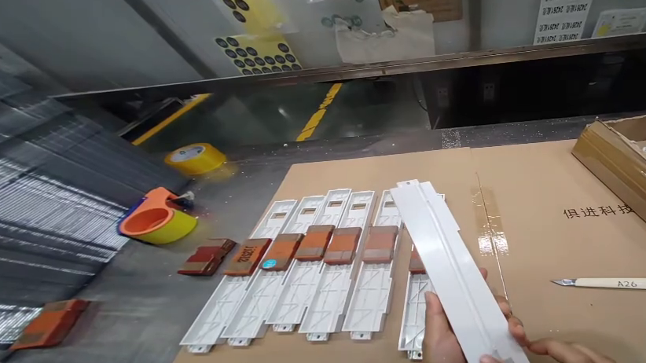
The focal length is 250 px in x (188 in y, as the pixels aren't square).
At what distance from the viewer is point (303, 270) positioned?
0.447 metres

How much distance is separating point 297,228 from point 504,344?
42.8cm

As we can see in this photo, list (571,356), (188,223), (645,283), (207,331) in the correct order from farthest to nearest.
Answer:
1. (188,223)
2. (207,331)
3. (645,283)
4. (571,356)

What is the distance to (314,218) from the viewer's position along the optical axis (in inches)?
21.03

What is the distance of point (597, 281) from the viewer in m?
0.195

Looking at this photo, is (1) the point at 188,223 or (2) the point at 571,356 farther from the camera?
(1) the point at 188,223

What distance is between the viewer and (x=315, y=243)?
459mm

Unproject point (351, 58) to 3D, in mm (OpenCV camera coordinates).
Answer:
(64, -328, 590)

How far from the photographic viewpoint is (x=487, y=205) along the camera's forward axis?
1.236ft

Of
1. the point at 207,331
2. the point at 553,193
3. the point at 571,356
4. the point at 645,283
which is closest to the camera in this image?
the point at 571,356

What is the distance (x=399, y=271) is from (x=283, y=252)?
20.5cm

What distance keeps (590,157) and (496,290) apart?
0.384 m

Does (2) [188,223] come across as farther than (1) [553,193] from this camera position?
Yes

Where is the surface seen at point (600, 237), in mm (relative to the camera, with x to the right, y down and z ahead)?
(390, 102, 234)

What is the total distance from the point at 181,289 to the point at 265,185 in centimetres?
30.3

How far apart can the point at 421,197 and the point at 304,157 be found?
0.532 meters

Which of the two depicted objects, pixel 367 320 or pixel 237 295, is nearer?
pixel 367 320

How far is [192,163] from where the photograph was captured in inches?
34.25

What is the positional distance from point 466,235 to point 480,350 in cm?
23.1

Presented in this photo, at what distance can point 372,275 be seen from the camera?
1.215ft

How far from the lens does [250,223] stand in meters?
0.619

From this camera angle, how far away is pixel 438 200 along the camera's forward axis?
258 mm

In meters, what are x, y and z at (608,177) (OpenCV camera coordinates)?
(0.472, -0.028, 0.287)
